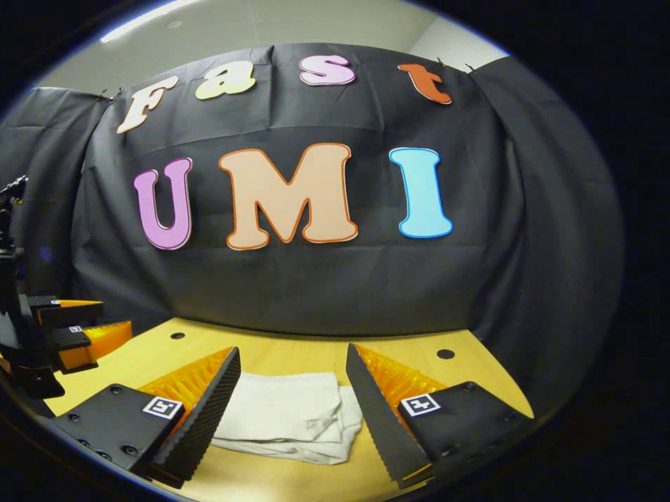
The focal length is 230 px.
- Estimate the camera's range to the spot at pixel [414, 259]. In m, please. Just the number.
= 0.603
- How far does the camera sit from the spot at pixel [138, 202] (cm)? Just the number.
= 56.4
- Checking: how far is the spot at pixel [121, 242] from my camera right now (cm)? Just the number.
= 56.8
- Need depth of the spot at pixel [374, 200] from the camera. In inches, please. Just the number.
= 23.4
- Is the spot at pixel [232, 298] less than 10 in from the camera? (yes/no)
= No
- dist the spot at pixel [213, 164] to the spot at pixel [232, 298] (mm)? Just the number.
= 501
